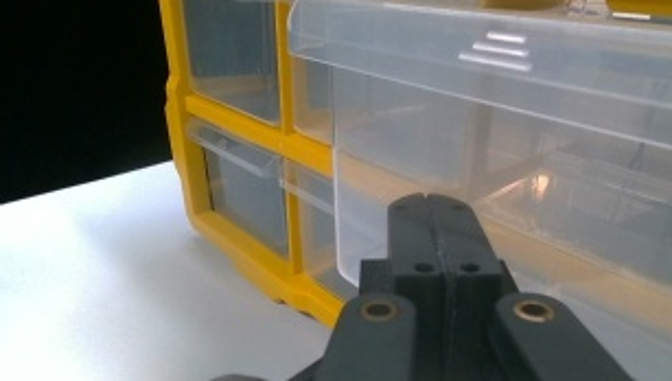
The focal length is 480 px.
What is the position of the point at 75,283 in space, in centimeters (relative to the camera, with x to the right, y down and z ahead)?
(-18.3, 6.6, 35.5)

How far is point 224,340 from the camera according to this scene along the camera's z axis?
29.3 cm

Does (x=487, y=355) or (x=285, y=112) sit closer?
(x=487, y=355)

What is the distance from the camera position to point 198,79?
13.80 inches

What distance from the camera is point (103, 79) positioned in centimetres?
58.2

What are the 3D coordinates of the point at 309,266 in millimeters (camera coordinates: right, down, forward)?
(-16, 48, 306)

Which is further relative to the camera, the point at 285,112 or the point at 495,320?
the point at 285,112

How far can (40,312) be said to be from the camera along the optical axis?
1.070ft

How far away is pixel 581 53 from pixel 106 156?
611 millimetres

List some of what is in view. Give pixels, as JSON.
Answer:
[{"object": "clear drawer", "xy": [581, 163]}]

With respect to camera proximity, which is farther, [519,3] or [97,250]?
[97,250]

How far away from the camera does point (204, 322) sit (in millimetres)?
310

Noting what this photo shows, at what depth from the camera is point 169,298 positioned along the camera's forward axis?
33.4cm

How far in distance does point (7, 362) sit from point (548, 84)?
32.2 cm

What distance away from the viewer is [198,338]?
0.296 meters

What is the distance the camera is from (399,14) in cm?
11.2

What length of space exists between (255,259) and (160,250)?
10.3 cm

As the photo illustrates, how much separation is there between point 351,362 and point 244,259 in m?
0.291
